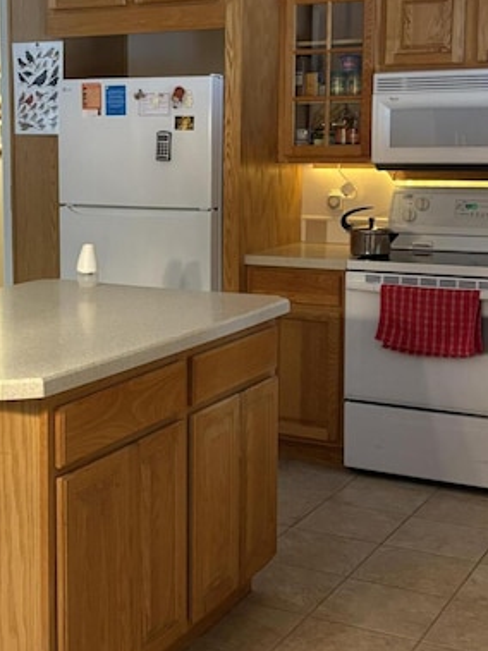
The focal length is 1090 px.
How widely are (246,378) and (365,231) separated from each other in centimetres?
166

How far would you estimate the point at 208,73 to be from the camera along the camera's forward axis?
4.95 metres

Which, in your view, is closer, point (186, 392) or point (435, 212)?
point (186, 392)

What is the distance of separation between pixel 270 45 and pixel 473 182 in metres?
1.04

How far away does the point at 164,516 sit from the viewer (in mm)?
2613

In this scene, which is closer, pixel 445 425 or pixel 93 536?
pixel 93 536

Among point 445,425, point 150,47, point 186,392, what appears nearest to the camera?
point 186,392

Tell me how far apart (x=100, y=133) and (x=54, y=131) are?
35 centimetres

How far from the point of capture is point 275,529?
3.35m

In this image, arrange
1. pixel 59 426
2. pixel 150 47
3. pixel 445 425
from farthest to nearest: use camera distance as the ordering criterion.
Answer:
pixel 150 47 > pixel 445 425 > pixel 59 426

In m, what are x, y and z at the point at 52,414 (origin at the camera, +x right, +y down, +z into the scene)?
(-0.38, 0.18, 2.15)

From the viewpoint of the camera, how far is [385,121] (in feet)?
14.9

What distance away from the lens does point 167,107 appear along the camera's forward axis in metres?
4.51

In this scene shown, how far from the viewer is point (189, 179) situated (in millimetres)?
4518

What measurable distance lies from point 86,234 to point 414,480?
68.0 inches

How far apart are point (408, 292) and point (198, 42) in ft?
5.26

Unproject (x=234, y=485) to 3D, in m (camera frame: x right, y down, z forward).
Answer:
(-0.03, 0.43, 3.00)

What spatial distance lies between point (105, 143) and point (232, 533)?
2.21 metres

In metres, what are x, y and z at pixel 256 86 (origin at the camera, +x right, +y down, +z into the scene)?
(0.05, -1.01, 4.61)

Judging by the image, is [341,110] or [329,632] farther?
[341,110]

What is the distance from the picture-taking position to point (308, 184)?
513 cm

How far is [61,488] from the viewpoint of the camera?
2194 millimetres

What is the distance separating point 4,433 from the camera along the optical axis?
2.18 meters
